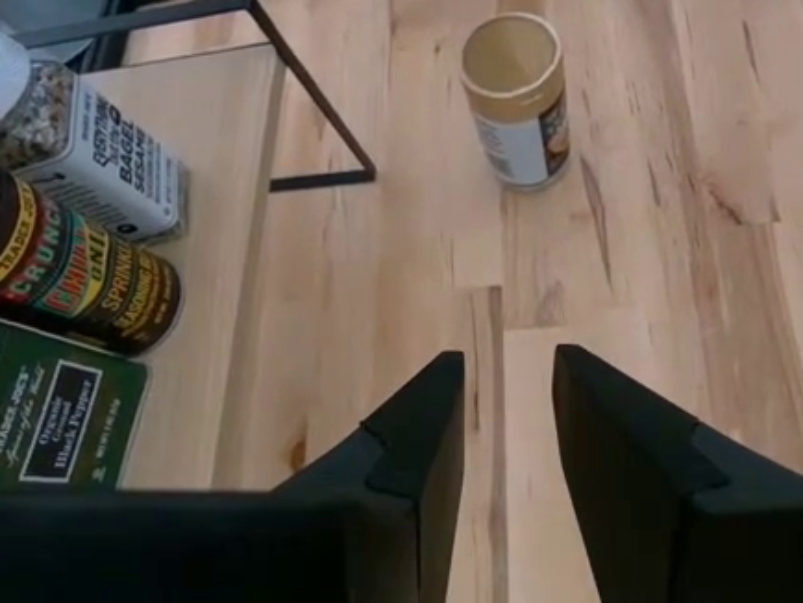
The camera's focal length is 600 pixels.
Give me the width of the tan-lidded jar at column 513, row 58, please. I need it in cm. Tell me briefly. The true width of the tan-lidded jar at column 513, row 58 is 5.4 cm.
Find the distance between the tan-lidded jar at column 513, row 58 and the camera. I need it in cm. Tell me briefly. The camera is separated from the tan-lidded jar at column 513, row 58 by 33.3 cm.
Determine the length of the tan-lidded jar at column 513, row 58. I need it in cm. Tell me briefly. At its longest, the tan-lidded jar at column 513, row 58 measures roughly 11.1 cm.
